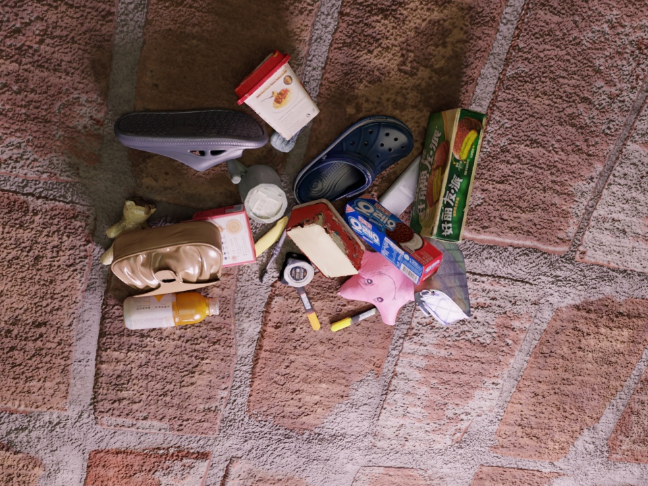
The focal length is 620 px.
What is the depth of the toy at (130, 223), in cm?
117.9
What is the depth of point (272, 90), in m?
1.016
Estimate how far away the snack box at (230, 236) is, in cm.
121.2
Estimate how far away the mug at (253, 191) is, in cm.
115.1
